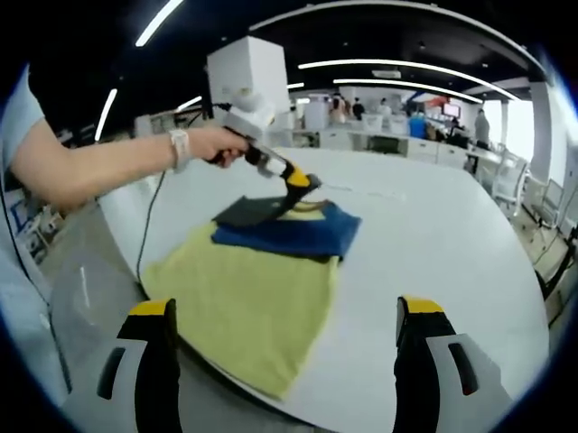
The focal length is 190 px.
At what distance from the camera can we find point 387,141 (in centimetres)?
292.5

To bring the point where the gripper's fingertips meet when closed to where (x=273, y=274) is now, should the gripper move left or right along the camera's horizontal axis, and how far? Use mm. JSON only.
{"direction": "left", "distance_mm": 33}

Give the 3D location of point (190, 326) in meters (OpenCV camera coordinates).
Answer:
(-0.140, 0.160, 0.222)

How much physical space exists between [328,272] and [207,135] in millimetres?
280

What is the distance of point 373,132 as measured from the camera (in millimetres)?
2069

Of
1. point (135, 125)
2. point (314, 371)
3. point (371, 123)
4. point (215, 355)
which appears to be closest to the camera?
point (314, 371)

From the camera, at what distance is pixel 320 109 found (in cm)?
231.4

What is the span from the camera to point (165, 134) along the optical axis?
215 millimetres

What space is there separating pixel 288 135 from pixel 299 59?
3.165 metres

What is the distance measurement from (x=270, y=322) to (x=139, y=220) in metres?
0.624

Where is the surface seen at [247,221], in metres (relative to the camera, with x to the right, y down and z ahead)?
(-0.095, 0.011, 0.463)

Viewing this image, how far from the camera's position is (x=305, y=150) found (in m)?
1.172

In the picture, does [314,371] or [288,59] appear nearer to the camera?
[314,371]

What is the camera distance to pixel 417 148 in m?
1.786

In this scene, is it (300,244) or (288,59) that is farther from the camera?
(288,59)

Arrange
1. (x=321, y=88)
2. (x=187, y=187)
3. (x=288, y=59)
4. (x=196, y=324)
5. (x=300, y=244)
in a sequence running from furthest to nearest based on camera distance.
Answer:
(x=321, y=88) → (x=288, y=59) → (x=187, y=187) → (x=300, y=244) → (x=196, y=324)

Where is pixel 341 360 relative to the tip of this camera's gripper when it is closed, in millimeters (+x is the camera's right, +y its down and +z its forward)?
(54, 112, 42)

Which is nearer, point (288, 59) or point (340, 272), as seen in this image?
point (340, 272)

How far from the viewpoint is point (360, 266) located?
0.301 m

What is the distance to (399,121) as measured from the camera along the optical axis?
1882mm

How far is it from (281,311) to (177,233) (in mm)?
366

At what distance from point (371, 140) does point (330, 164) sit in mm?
2862

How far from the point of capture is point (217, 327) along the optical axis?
0.732 feet

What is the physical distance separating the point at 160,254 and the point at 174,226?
0.130 meters

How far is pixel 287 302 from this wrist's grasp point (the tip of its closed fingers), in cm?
14.6

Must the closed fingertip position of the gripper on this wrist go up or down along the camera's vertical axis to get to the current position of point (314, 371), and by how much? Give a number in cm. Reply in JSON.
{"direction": "down", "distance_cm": 12.0}

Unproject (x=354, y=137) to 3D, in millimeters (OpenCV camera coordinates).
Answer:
(995, -1154, 2489)
